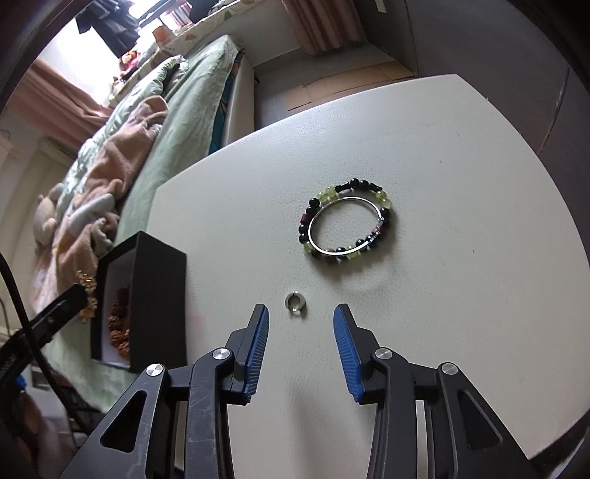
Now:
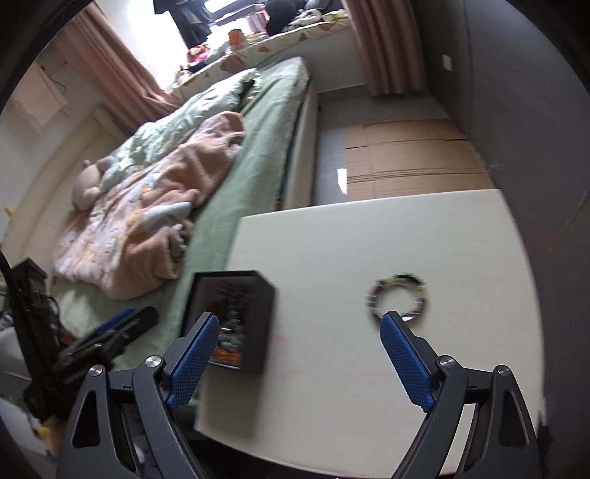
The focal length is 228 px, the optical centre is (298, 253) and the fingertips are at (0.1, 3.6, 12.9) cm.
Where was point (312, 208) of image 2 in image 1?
[229, 146]
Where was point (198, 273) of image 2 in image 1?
[102, 259]
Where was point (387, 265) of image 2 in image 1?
[322, 178]
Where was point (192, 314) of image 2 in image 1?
[104, 309]
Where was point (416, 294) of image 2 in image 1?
[374, 206]
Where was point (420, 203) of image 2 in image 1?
[355, 101]
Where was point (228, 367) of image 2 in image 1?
[124, 367]
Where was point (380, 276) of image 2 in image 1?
[316, 195]
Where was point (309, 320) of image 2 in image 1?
[226, 284]
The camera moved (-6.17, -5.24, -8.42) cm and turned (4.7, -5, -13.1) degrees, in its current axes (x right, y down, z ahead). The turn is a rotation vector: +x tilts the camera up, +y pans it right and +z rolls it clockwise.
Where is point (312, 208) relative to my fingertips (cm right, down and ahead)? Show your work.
Match in image 1: (229, 146)
Lens distortion: too large to triangulate
Estimated depth ≈ 34.5 cm
Right of the camera = (x − centre x) × depth ÷ focal length = (312 − 298) × 34.5 ÷ 228 = 2.1 cm
Down from the camera = (y − centre y) × depth ÷ focal length = (208 − 253) × 34.5 ÷ 228 = -6.8 cm
Offset = (right, down, depth) − fingertips = (2.1, -6.8, 34.5) − (0.1, 3.6, 12.9) = (2.0, -10.4, 21.6) cm
Between the fingers? no
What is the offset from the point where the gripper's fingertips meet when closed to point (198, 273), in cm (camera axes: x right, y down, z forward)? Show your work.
Match in image 1: (102, 259)
Lens distortion: too large to triangulate
Estimated depth ≈ 28.3 cm
Right of the camera ≈ -13.4 cm
Down from the camera ≈ 2.8 cm
Offset = (right, down, depth) − fingertips = (-13.4, 2.8, 28.3) − (0.1, 3.6, 12.9) = (-13.5, -0.8, 15.4) cm
Between the fingers? no
